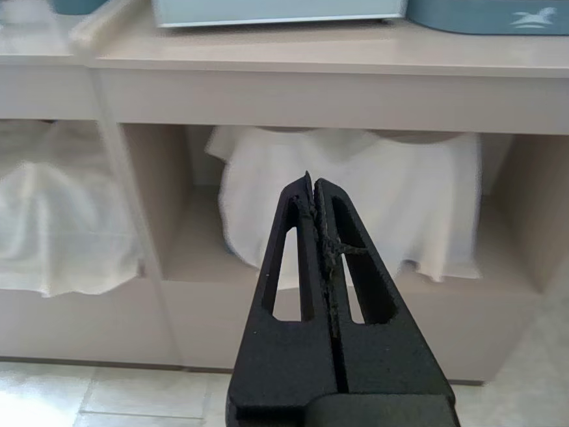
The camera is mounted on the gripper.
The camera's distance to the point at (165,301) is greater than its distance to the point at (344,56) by 36.6 cm.
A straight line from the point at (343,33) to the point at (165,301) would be 66.7 cm long.
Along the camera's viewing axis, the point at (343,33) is 65.5 cm out.
